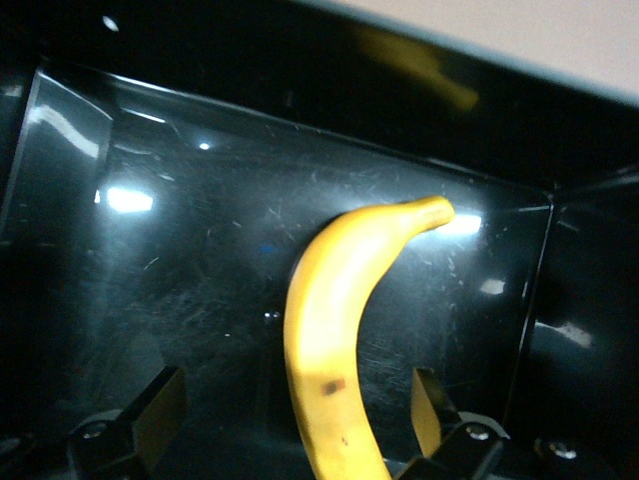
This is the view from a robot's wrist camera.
> sideways + vertical offset from gripper axis to the banana at (346, 259)
Answer in a sentence.
The gripper is lined up with the banana at (346, 259) once it moves 22 millimeters to the right and 53 millimeters up.
